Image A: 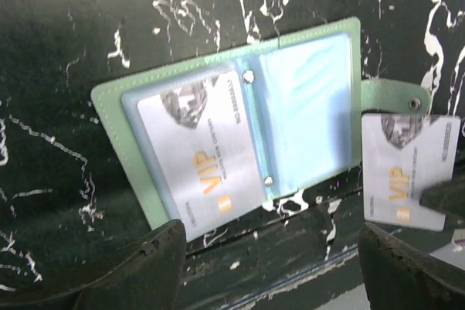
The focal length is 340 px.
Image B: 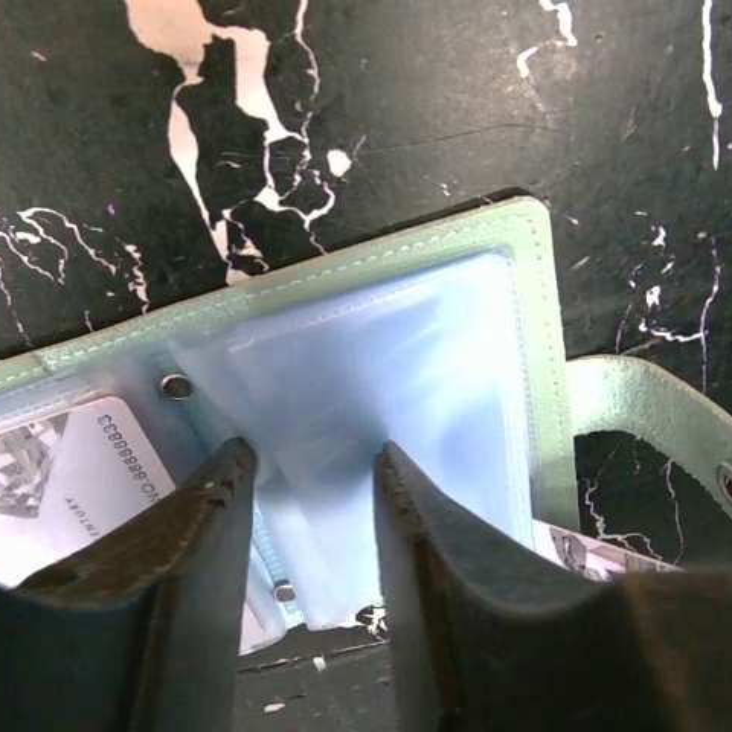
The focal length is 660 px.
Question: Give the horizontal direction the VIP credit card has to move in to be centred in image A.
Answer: left

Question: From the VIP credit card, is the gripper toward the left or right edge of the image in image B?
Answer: right

